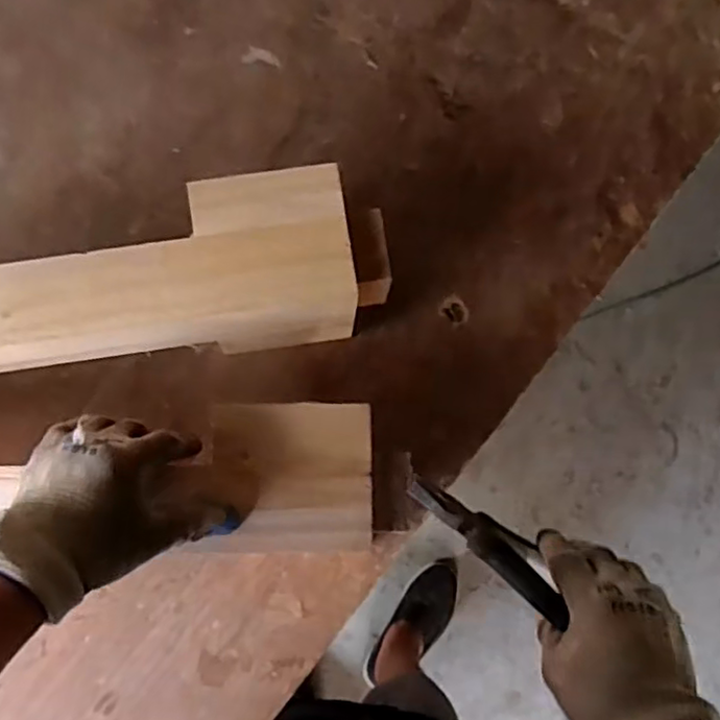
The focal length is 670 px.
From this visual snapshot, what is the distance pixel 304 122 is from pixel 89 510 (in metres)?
0.433

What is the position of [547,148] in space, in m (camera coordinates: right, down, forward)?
(0.178, -0.197, 0.684)

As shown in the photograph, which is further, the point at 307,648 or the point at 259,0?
the point at 259,0

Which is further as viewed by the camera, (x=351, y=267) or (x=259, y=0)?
(x=259, y=0)

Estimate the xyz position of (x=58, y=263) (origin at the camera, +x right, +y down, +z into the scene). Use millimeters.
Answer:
(-222, -68, 497)

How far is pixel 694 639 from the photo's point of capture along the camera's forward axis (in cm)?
128.1

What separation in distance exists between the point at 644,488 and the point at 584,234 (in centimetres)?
83.4

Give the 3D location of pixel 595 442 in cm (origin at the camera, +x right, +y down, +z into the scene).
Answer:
(46.8, 17.3, 135.6)

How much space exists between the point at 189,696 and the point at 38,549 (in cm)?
24.5

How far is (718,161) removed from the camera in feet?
5.172

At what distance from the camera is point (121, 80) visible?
671 mm

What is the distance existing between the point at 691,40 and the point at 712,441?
0.870 meters

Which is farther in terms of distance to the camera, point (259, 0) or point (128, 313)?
point (259, 0)

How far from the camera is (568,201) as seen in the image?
2.202 feet

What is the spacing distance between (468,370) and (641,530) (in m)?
0.888

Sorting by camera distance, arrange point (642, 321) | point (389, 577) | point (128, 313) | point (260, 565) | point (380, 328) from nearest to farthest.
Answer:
point (128, 313), point (260, 565), point (380, 328), point (389, 577), point (642, 321)

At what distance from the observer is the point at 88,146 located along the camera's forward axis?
65.4 centimetres

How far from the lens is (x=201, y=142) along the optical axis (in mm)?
668

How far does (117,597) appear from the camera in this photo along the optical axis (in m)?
0.554

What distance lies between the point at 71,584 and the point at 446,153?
0.509 metres

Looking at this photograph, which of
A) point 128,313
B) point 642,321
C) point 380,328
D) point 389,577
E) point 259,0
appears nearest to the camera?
point 128,313

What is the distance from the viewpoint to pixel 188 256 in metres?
0.516

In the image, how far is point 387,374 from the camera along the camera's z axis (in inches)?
24.47
